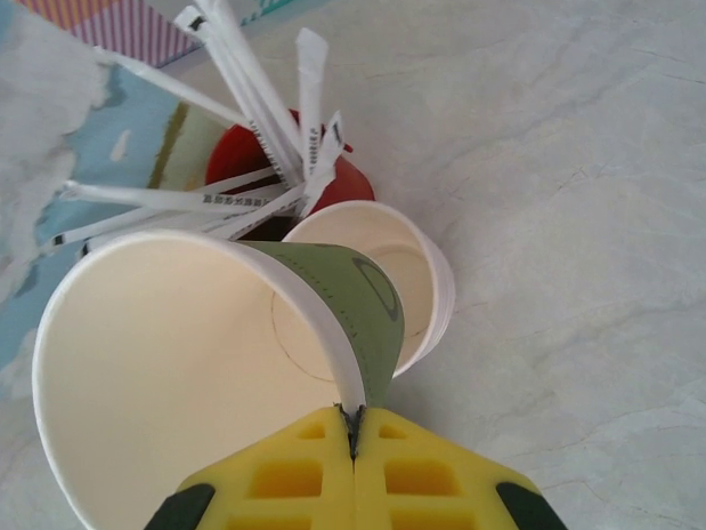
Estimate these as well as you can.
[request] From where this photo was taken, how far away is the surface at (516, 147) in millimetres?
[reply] 362
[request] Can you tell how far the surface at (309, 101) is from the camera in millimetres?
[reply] 220
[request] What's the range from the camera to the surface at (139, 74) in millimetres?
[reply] 250
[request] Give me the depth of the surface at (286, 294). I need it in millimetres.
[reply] 87
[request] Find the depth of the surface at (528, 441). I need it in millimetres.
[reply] 341
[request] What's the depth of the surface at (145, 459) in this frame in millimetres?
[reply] 128
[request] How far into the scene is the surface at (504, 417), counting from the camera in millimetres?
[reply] 348
